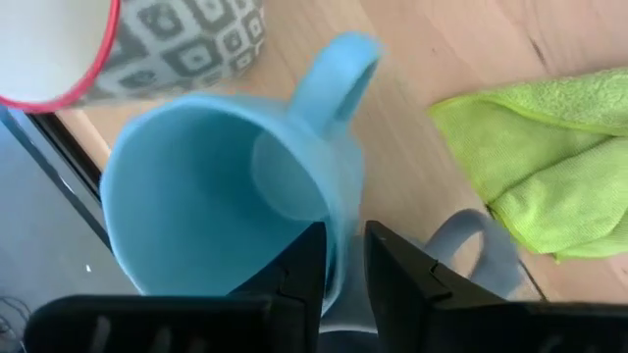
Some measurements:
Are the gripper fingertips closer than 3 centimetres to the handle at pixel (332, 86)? No
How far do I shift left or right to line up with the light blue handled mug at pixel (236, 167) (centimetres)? Around 5.0 centimetres to the left.
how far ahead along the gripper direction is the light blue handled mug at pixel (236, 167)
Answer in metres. Still 0.054 metres.
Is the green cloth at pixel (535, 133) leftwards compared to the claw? No
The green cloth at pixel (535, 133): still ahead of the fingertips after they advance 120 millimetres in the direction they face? Yes
